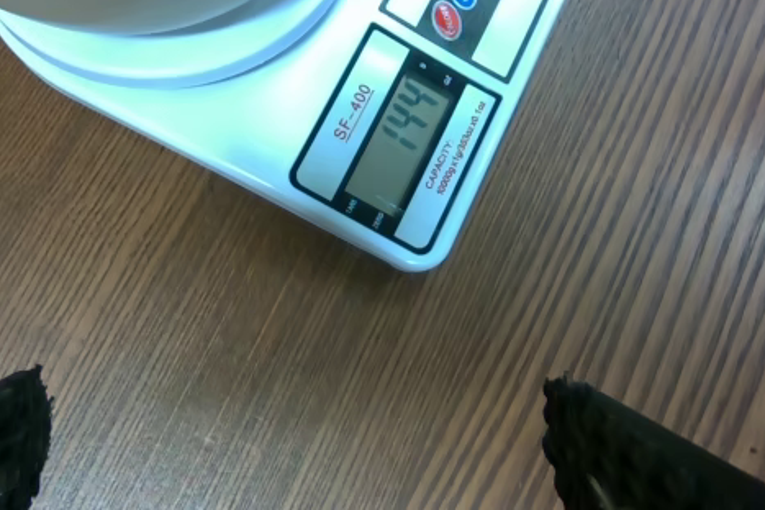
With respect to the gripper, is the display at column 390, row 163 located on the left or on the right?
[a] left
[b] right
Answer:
[b]
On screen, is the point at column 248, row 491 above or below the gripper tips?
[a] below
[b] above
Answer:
[a]
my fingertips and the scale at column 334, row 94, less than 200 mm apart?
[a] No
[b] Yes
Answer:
[b]
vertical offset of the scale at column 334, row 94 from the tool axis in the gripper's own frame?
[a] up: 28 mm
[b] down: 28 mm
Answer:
[a]
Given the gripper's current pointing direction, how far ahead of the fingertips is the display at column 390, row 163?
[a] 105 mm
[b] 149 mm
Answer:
[a]
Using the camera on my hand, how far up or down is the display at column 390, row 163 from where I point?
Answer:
up: 7 mm
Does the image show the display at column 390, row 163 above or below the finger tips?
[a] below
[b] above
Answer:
[b]
